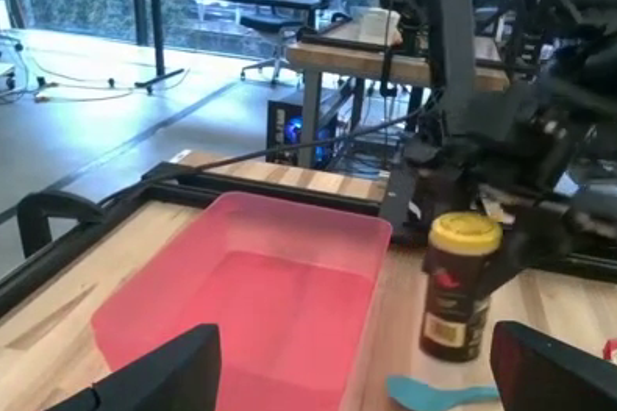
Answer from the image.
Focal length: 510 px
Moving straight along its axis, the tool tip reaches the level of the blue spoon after 25.0 centimetres.
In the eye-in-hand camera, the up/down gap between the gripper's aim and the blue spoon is 18.6 centimetres down.
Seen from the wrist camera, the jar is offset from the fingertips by 9.0 centimetres to the right.
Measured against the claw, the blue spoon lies right.
